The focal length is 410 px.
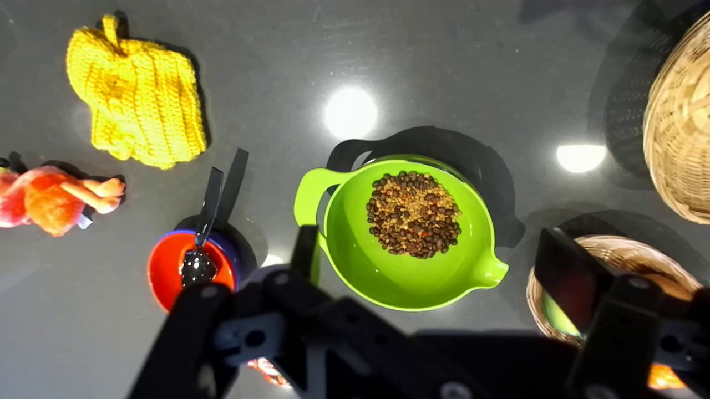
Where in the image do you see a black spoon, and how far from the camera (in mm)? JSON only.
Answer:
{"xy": [209, 205], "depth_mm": 573}

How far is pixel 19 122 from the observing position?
1.966ft

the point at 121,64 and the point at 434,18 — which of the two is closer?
the point at 434,18

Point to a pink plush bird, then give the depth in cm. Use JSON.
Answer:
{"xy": [52, 197], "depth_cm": 55.3}

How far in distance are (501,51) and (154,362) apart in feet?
1.488

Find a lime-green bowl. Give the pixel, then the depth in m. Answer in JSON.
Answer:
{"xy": [388, 285], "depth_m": 0.516}

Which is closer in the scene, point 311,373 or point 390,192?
point 311,373

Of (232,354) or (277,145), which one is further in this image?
(277,145)

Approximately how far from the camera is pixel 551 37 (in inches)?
16.80

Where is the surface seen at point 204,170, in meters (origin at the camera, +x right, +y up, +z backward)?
(-0.212, 0.041, -0.569)

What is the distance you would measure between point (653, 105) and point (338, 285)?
0.431 m

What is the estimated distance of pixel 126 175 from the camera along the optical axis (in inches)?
23.54

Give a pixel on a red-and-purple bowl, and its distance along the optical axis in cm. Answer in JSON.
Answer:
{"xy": [163, 272], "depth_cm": 60.5}

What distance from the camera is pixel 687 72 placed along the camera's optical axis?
40.2cm

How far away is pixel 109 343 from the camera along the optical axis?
0.744 m

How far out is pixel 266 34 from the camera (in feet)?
1.585

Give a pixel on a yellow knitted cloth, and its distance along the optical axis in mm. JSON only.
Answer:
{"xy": [143, 105], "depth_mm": 495}

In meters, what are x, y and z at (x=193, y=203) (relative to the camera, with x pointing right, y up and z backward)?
(-0.236, -0.006, -0.593)

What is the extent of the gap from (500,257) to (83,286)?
0.682 meters

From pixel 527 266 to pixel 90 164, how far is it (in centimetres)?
63.5

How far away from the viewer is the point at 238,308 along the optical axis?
0.109 metres

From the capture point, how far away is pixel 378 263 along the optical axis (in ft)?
1.754
